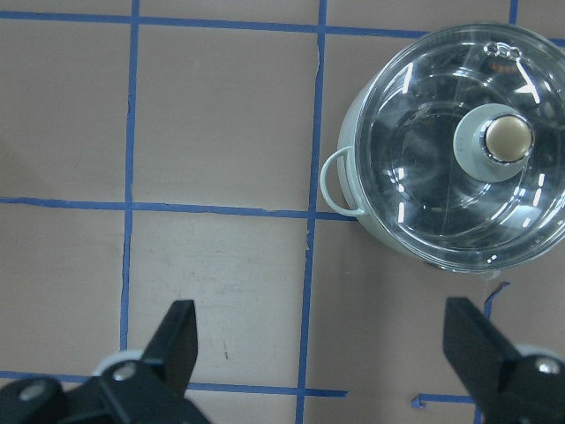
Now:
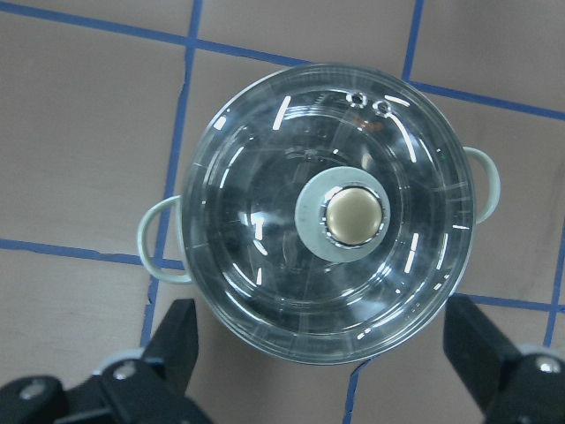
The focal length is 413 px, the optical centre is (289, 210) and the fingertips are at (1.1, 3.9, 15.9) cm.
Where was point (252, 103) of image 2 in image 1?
[402, 63]
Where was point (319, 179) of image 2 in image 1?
[469, 117]
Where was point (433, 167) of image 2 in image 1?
[558, 105]
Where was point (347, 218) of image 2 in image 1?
[504, 139]
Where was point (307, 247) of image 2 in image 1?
[465, 173]
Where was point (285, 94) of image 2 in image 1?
[428, 53]
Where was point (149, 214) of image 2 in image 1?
[327, 163]
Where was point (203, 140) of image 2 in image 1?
[368, 100]
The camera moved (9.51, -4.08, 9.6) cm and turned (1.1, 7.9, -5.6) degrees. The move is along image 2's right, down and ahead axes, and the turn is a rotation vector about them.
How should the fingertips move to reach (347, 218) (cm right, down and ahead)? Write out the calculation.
Match in image 1: (504, 139)
Lens distortion: small
Without the rotation = (504, 139) rotated by (-1.1, -7.9, 5.6) degrees = (441, 168)
Shift in x = 441 − 347 = 94 px
Pixels from centre = 441 − 289 = 152 px
Depth = (focal length × move right − pixels from centre × move ahead) ÷ shift = (413 × 9.51 − 152 × 9.6) ÷ 94 = (3927.63 − 1459.2) ÷ 94 = 2468.43 ÷ 94 = 26.3 cm
Right of the camera = (x − centre x) × depth ÷ focal length = (347 − 289) × 26.3 ÷ 413 = 3.7 cm
Down from the camera = (y − centre y) × depth ÷ focal length = (218 − 210) × 26.3 ÷ 413 = 0.5 cm
Offset = (right, down, depth) − fingertips = (3.7, 0.5, 26.3) − (1.1, 3.9, 15.9) = (2.6, -3.4, 10.4) cm
Between the fingers? no
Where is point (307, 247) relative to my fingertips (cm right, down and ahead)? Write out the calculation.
Match in image 1: (465, 173)
Lens distortion: small
Without the rotation = (465, 173) rotated by (-1.1, -7.9, 5.6) degrees = (403, 196)
Shift in x = 403 − 307 = 96 px
Pixels from centre = 403 − 289 = 114 px
Depth = (focal length × move right − pixels from centre × move ahead) ÷ shift = (413 × 9.51 − 114 × 9.6) ÷ 96 = (3927.63 − 1094.4) ÷ 96 = 2833.23 ÷ 96 = 29.5 cm
Right of the camera = (x − centre x) × depth ÷ focal length = (307 − 289) × 29.5 ÷ 413 = 1.3 cm
Down from the camera = (y − centre y) × depth ÷ focal length = (247 − 210) × 29.5 ÷ 413 = 2.6 cm
Offset = (right, down, depth) − fingertips = (1.3, 2.6, 29.5) − (1.1, 3.9, 15.9) = (0.2, -1.3, 13.6) cm
Between the fingers? no
